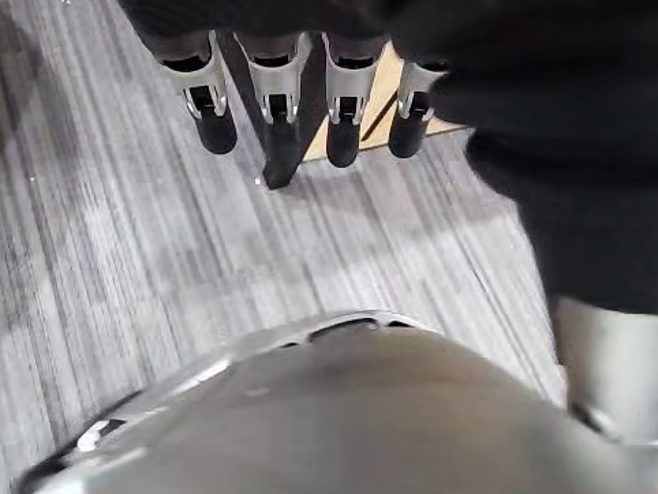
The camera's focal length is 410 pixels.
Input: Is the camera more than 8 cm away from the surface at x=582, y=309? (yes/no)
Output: Yes.
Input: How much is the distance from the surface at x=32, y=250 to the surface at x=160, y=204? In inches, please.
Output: Roughly 7.3 in in a straight line.
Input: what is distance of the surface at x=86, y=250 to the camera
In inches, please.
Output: Around 23.8 in.
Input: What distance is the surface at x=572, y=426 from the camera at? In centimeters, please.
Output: The surface at x=572, y=426 sits about 14.5 cm away.
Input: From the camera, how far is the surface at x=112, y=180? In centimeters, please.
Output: 65.2 cm or so.
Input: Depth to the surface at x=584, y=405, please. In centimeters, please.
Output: Depth: 13.5 cm.
